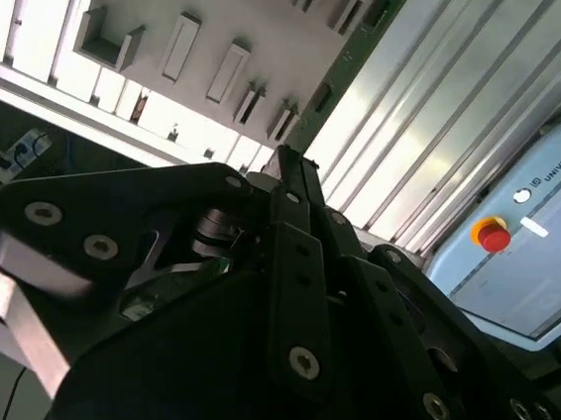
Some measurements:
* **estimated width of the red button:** 3 cm
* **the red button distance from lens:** 40 cm
